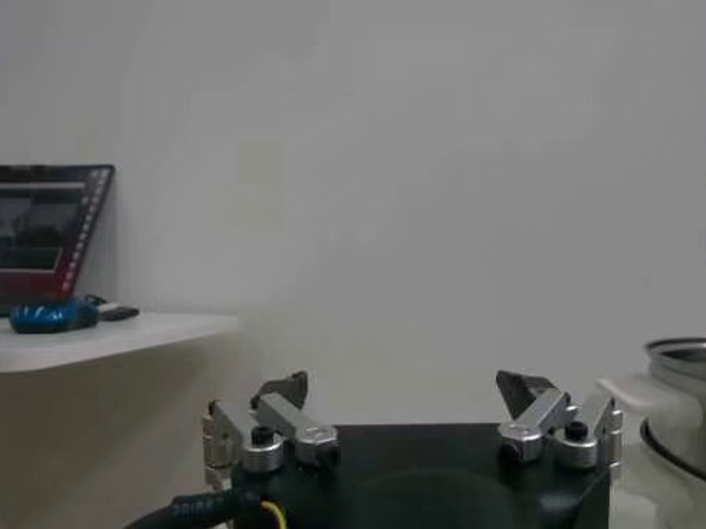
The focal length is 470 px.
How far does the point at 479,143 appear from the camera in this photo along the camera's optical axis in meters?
0.659

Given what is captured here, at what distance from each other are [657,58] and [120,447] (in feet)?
3.251

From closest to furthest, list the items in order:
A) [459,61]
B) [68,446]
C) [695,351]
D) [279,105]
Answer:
1. [695,351]
2. [459,61]
3. [279,105]
4. [68,446]

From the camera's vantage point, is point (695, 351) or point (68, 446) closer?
point (695, 351)

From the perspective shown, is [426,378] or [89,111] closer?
[426,378]

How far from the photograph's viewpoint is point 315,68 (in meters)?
0.717

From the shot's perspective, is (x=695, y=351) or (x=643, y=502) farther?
(x=643, y=502)

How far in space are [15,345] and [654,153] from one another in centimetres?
74.2

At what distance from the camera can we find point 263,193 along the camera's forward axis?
73.4 centimetres

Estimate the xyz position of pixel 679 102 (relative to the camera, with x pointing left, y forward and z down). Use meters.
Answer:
(-0.433, 0.599, -0.214)

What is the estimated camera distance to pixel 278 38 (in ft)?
2.401

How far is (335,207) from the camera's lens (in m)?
0.707

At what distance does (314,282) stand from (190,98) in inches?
14.04

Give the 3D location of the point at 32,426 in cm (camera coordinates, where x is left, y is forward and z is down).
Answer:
(54.4, 82.4, 27.5)

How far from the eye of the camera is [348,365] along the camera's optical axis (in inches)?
27.53

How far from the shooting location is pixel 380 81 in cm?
69.4

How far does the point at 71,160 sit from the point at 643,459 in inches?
35.39

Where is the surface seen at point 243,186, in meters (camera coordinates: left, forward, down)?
(0.168, 0.742, -0.121)

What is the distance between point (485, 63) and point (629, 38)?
0.192 m

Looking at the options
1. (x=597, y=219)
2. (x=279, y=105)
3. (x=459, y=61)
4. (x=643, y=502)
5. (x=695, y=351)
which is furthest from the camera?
(x=279, y=105)

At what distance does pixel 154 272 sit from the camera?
775 millimetres

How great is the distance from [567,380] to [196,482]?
23.08 inches

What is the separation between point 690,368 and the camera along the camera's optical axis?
0.978 feet
